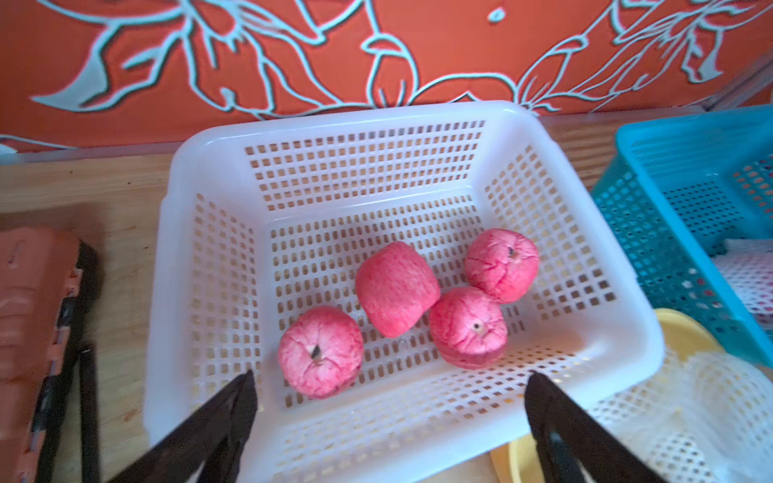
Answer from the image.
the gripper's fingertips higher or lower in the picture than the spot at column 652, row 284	Lower
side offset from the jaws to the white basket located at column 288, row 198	Left: 114 mm
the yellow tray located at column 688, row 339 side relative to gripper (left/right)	Right
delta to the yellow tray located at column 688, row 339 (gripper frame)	Right: 295 mm; down: 121 mm; forward: 132 mm
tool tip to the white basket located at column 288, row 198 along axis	224 mm
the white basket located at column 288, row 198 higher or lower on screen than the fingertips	Higher
